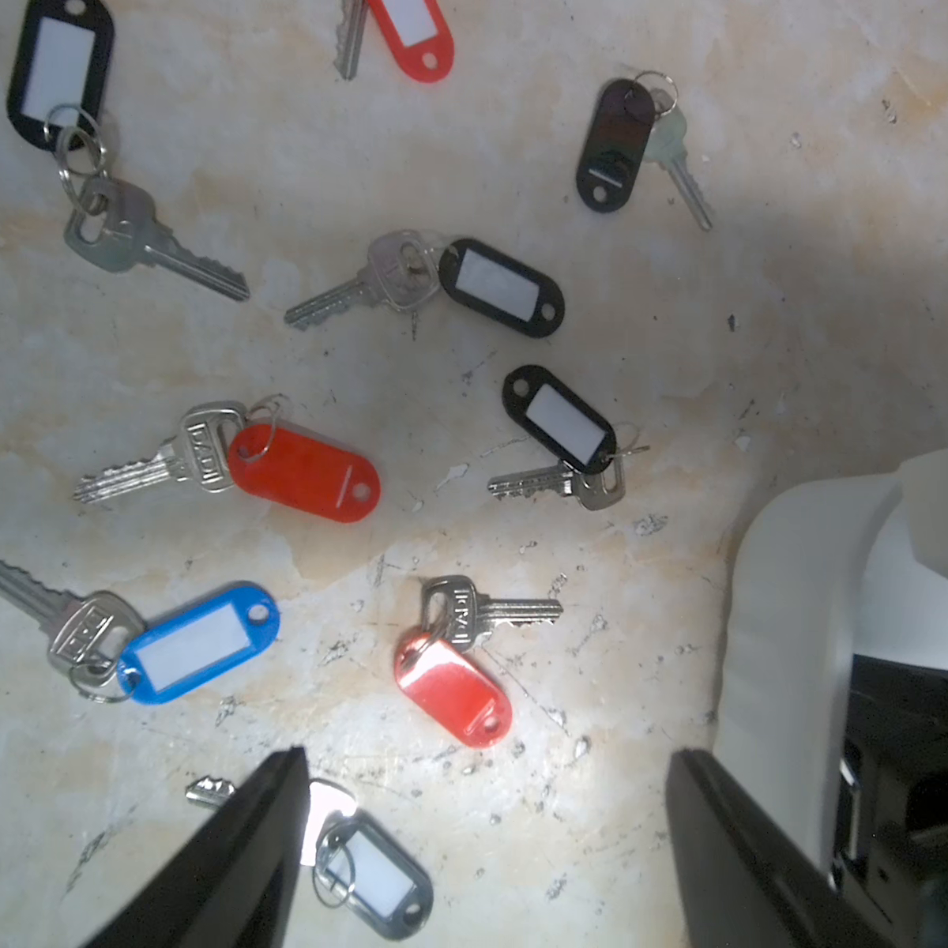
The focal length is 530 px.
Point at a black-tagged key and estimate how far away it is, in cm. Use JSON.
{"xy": [494, 284], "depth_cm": 19.1}
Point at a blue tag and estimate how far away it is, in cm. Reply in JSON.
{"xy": [199, 643], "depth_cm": 16.7}
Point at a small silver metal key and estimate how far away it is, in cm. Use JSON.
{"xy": [136, 242], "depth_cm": 16.5}
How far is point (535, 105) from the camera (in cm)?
19.7
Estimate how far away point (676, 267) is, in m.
0.21
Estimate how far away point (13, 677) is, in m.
0.16
